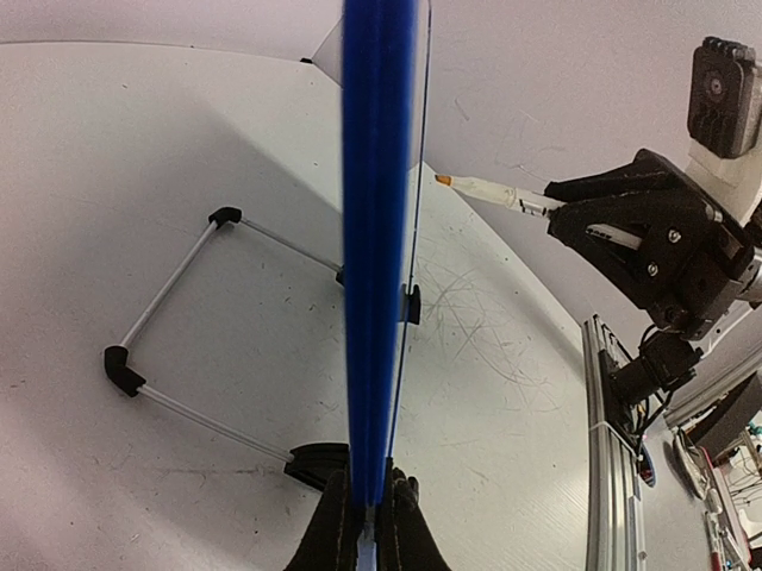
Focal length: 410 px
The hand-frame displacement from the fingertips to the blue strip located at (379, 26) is 0 cm to the right, 9 cm up and 3 cm back.
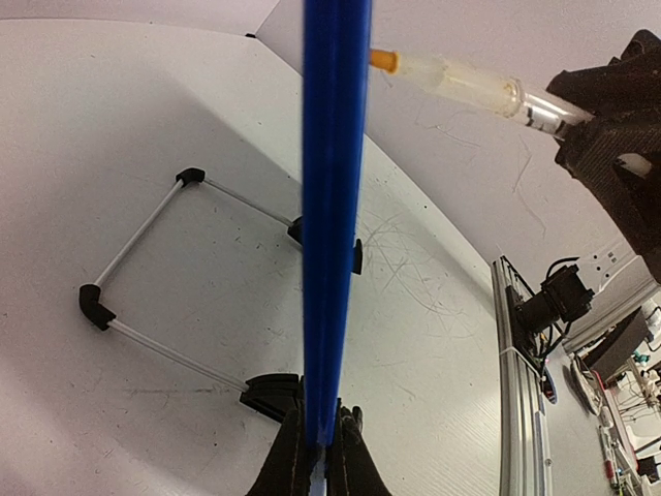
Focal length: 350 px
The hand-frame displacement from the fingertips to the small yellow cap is 1 cm to the right, 9 cm up and 1 cm forward.
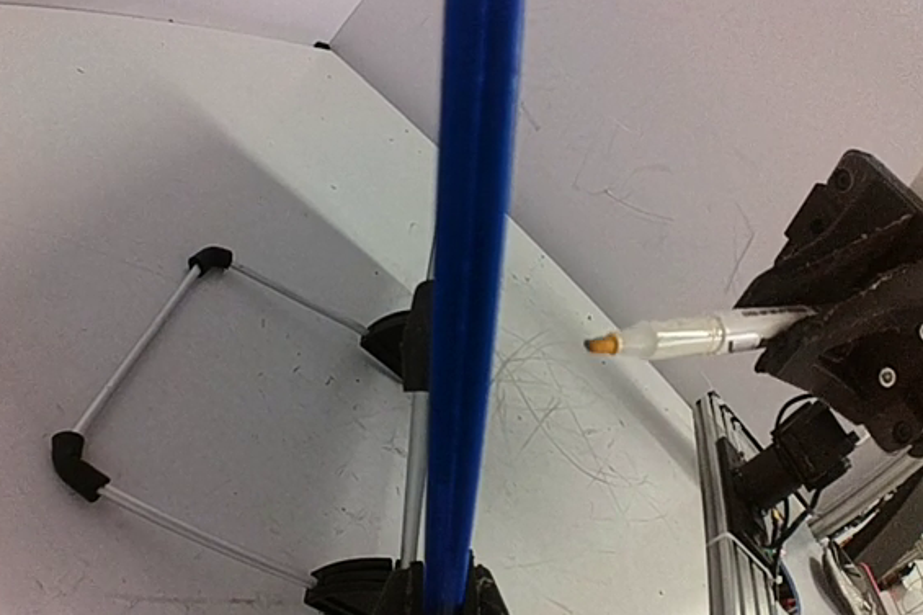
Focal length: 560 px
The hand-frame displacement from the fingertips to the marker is 7 cm to the right, 3 cm up and 4 cm forward.
